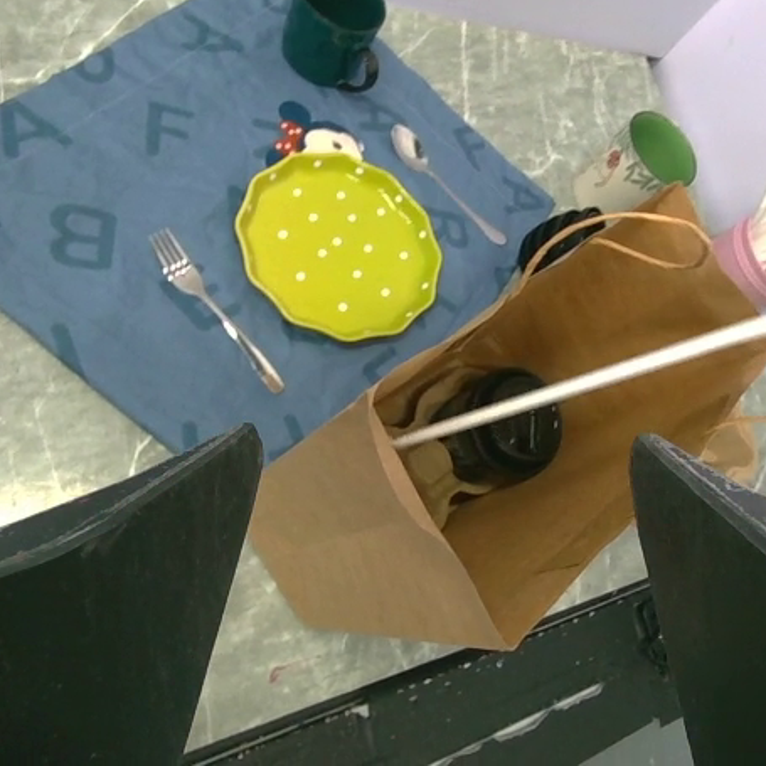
- the bag at <345, 537> left or right of hand: left
